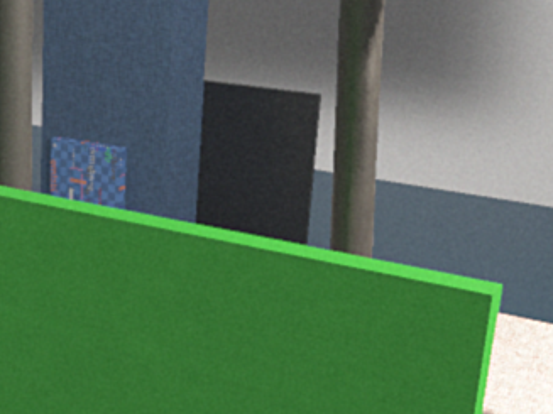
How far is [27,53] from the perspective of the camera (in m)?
1.288

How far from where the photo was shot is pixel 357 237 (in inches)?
53.33

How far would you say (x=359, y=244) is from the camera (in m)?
1.358

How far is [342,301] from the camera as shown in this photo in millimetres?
547
